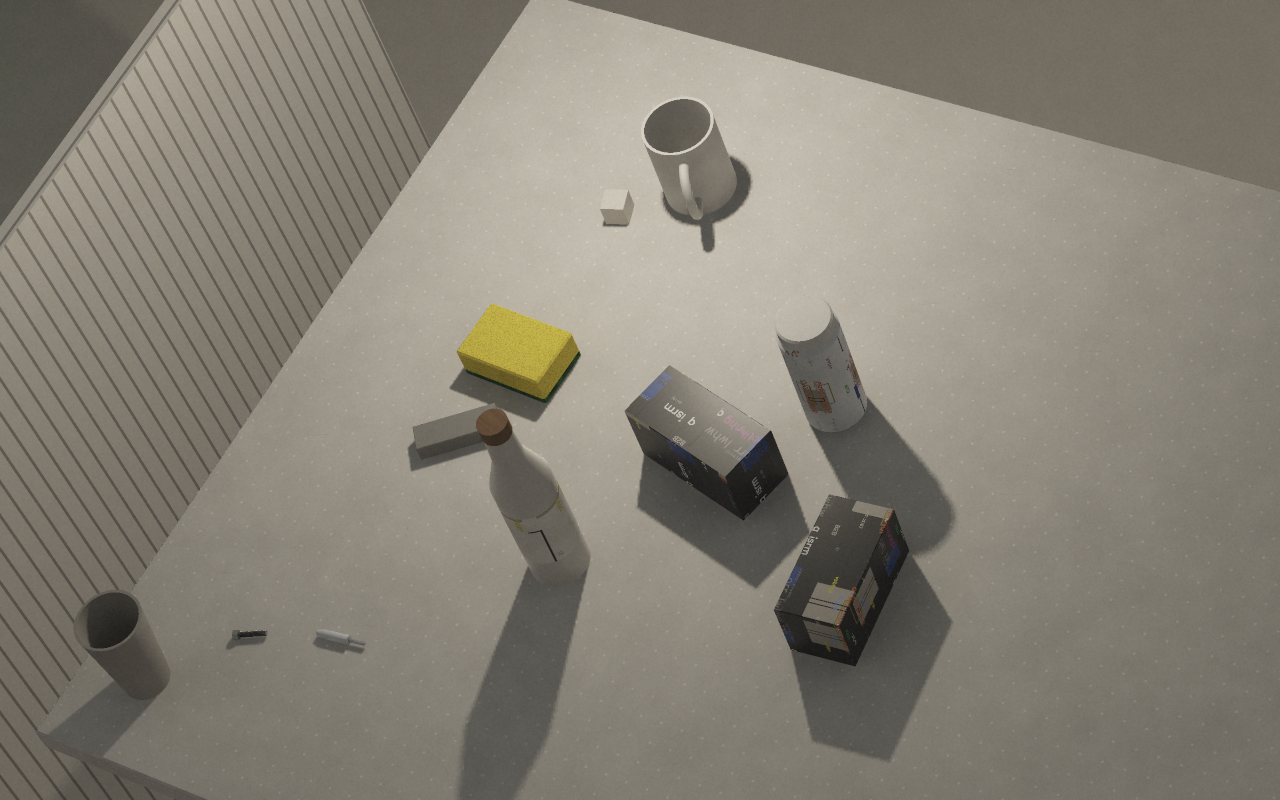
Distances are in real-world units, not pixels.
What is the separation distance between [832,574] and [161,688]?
67.7cm

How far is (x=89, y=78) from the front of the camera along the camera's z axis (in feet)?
17.73

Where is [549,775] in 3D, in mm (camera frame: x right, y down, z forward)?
(-83, 345, 3593)

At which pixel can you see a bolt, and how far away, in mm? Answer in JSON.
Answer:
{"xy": [239, 634], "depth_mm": 3770}

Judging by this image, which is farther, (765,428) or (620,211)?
(620,211)

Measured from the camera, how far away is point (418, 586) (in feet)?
12.33

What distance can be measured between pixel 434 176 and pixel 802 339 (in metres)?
0.60

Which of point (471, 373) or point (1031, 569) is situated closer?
point (1031, 569)

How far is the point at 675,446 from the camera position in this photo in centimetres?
368.7

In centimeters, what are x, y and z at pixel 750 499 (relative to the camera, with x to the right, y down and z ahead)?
(10.4, 9.4, 369.3)

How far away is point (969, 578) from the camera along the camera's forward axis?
360.0 cm

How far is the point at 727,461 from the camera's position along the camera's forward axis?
11.992 ft

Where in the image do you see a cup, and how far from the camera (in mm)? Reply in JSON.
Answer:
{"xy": [123, 643], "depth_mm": 3673}

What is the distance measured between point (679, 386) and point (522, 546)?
0.710 feet

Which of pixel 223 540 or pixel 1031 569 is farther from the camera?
pixel 223 540

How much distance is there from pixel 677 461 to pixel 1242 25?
4.949 ft

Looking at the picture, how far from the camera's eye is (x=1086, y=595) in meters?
3.56

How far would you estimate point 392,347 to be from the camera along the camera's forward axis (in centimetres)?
394.0

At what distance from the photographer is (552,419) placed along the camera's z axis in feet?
12.58
